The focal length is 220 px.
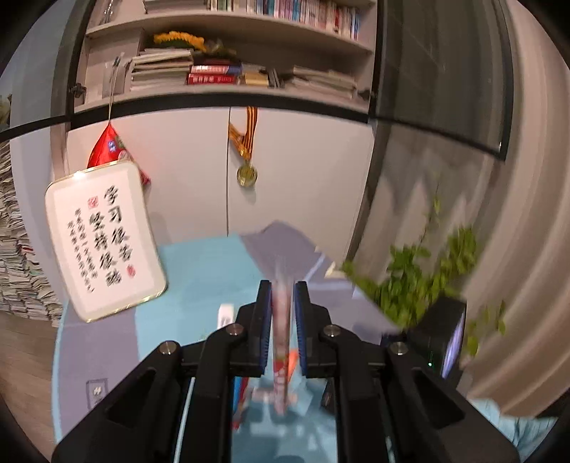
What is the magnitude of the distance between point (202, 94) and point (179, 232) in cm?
42.2

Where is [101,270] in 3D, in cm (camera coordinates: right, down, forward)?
(-30.0, 6.2, 25.7)

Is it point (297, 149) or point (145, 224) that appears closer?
point (145, 224)

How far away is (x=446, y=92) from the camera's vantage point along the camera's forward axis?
1.386ft

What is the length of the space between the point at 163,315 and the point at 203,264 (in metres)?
0.15

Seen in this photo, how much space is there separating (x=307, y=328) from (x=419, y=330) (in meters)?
0.09

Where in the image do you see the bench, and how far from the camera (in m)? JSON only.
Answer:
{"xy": [200, 281], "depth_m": 0.377}

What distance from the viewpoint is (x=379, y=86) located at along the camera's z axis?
621 millimetres

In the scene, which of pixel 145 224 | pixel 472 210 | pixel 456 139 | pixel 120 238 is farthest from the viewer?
pixel 472 210

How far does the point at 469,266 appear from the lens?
0.49 metres

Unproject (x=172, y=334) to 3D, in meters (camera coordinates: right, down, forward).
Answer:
(-0.170, 0.154, 0.270)

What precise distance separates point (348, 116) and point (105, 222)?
76.8 centimetres

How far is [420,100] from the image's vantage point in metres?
0.53

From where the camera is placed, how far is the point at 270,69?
653 millimetres

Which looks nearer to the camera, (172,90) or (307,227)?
(172,90)

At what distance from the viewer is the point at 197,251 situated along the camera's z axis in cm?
45.7

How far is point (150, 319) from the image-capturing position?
0.925ft

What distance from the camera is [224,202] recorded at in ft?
2.14

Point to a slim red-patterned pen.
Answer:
(280,342)
